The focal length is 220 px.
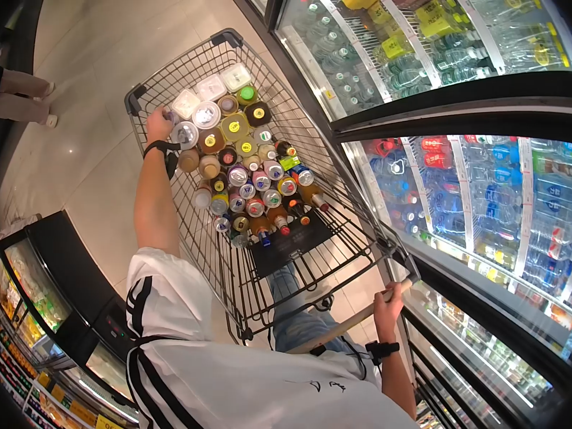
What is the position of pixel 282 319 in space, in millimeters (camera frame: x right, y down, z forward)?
(-8, 266, 513)

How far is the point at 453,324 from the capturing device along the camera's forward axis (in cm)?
100.5

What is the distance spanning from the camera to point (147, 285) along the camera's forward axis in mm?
205

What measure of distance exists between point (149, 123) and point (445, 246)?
123.4cm

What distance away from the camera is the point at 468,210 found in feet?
1.918

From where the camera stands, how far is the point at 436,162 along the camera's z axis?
2.219 feet

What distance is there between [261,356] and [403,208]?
1.043 metres

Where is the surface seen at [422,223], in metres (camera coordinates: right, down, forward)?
(0.723, 0.053, 1.006)

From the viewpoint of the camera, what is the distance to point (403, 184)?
2.956 feet

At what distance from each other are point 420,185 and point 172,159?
35.84 inches

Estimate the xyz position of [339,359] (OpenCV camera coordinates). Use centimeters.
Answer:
(12.7, 34.6, 43.0)

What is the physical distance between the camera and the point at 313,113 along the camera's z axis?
0.961 metres

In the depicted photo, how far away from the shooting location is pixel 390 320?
44.0cm

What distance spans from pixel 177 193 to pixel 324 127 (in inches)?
29.09

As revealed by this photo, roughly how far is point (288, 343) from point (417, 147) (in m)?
0.879

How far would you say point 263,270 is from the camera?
637 millimetres

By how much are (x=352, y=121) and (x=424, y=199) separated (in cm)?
45.6

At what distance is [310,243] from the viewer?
2.155 feet
